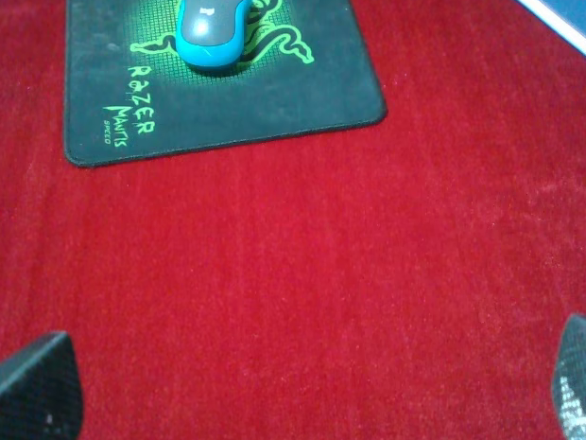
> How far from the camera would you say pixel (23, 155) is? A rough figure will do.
roughly 43 centimeters
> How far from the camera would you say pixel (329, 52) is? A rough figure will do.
roughly 48 centimeters
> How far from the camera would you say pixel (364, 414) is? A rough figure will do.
roughly 34 centimeters
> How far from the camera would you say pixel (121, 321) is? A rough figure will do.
roughly 36 centimeters
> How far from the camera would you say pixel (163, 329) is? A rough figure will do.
roughly 36 centimeters
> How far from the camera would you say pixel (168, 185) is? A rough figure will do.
roughly 42 centimeters
